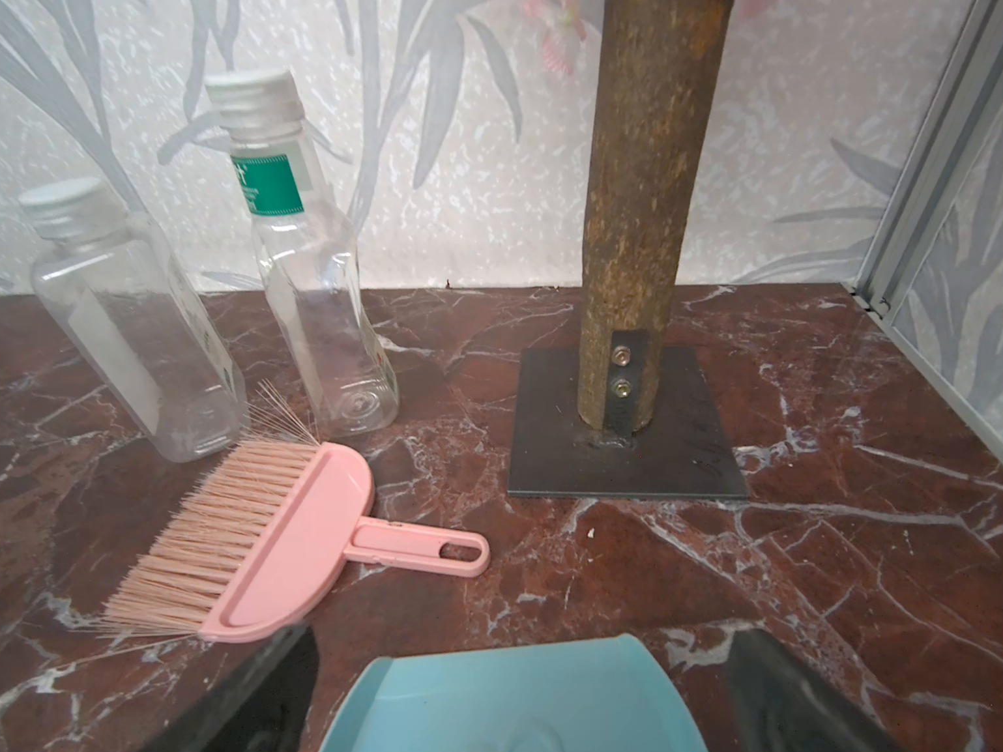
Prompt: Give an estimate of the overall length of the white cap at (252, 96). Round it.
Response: 4 centimetres

